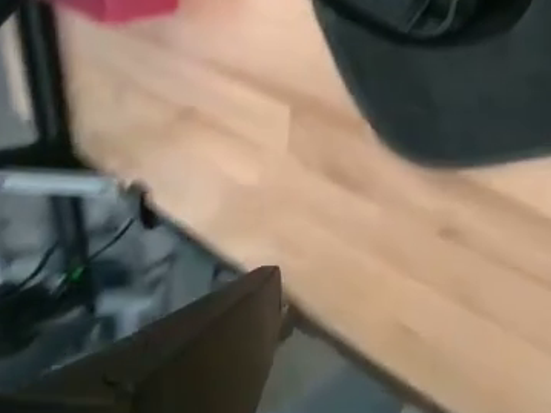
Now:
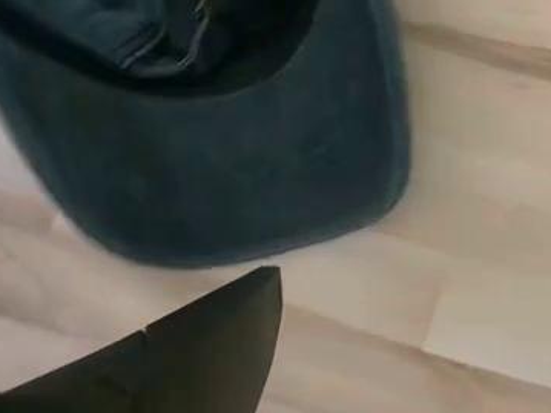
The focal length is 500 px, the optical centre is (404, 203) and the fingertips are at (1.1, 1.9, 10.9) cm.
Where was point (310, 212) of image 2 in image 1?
[531, 138]
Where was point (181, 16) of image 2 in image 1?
out of view
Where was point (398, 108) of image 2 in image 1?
out of view
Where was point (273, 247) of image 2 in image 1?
[504, 161]
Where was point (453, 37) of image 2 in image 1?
out of view
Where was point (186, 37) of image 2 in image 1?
[445, 3]
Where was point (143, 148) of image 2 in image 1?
[418, 86]
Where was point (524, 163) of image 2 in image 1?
out of view
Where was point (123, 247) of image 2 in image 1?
[407, 152]
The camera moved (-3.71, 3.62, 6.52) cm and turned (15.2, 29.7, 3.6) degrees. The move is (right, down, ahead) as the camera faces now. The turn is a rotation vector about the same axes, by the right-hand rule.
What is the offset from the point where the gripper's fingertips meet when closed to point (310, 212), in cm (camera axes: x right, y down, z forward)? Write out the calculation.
In image 1: (531, 138)
Lens distortion: small
Corrected for the turn = (531, 138) rotated by (-15.2, -29.7, -3.6) degrees = (264, 275)
Disparity in y = 275 − 212 = 63 px
Pixels from centre = 275 − 203 = 72 px
Depth = (focal length × move down − pixels from centre × move ahead) / disparity = (500 × 3.62 − 72 × 6.52) / 63 = (1810 − 469.44) / 63 = 1340.56 / 63 = 21.3 cm
Right of the camera = (x − centre x) × depth / focal length = (310 − 404) × 21.3 / 500 = -4.0 cm
Down from the camera = (y − centre y) × depth / focal length = (212 − 203) × 21.3 / 500 = 0.4 cm
From the fingertips = (right, down, depth) − fingertips = (-4.0, 0.4, 21.3) − (1.1, 1.9, 10.9) = (-5.1, -1.5, 10.4) cm
If I closed now, would that point be between the fingertips? no
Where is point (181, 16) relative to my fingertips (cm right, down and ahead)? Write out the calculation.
In image 1: out of view, so can't triangulate
Depth ≈ 20.8 cm
Right of the camera ≈ -9.4 cm
Down from the camera ≈ -7.9 cm
From the fingertips = (right, down, depth) − fingertips = (-9.4, -7.9, 20.8) − (1.1, 1.9, 10.9) = (-10.5, -9.8, 9.9) cm
If I closed now, would that point be between the fingertips? no
